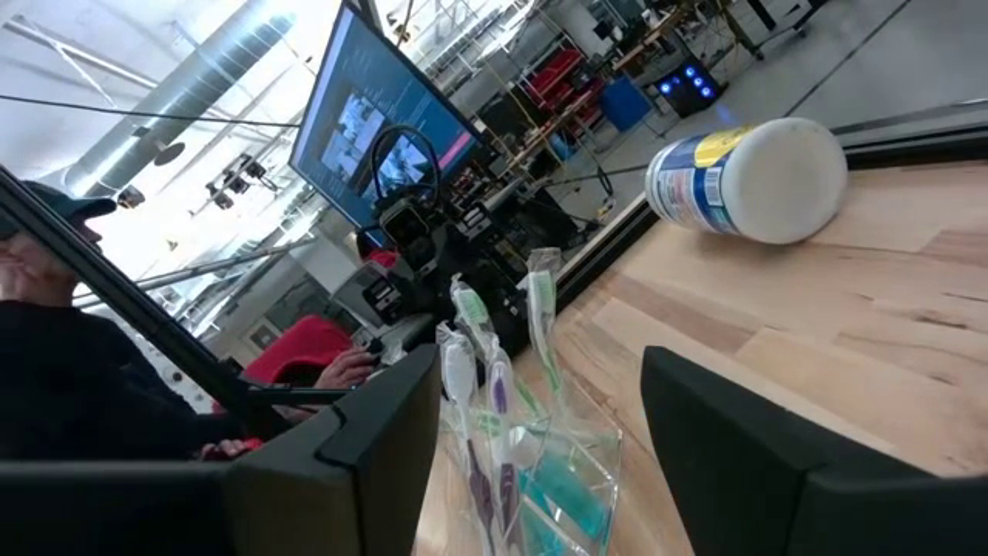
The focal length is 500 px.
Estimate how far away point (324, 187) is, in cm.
159.5
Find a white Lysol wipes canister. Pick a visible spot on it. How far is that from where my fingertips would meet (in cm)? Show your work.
Where the fingertips would meet: pixel (544, 366), depth ≈ 10.9 cm
White Lysol wipes canister: pixel (749, 183), depth ≈ 42.8 cm
Ahead = object depth - fingertip depth = 42.8 - 10.9 = 31.9 cm
Right of the fingertips ≈ 20.7 cm
Down from the fingertips ≈ -10.2 cm
Total distance = √(ahead² + right² + down²) = √(31.9² + 20.7² + (-10.2)²) = 39.4 cm
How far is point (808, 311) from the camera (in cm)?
37.8
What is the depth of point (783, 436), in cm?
6.7
